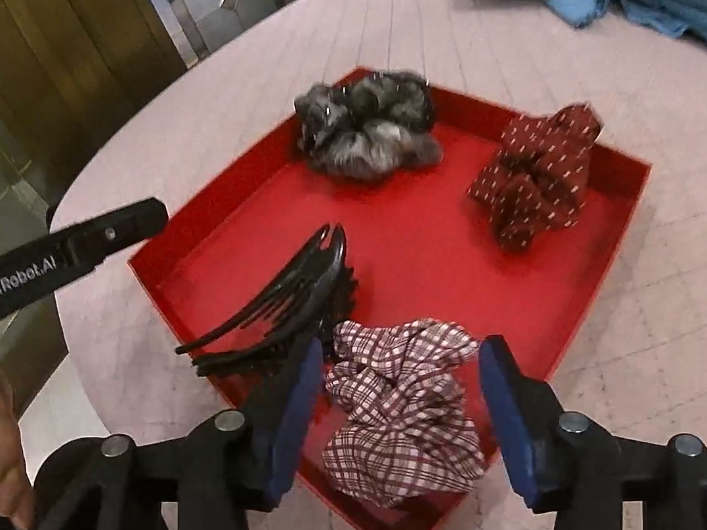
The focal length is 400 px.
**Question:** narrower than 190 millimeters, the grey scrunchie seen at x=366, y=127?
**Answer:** Yes

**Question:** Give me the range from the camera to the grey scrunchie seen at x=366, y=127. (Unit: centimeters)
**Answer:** ~25.1 centimeters

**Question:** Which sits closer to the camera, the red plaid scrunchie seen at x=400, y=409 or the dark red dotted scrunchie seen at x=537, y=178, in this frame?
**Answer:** The red plaid scrunchie

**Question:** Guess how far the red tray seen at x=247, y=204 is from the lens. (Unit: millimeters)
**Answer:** ~277 millimeters

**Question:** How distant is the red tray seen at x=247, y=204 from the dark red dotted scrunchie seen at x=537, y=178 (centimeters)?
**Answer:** ~19.9 centimeters

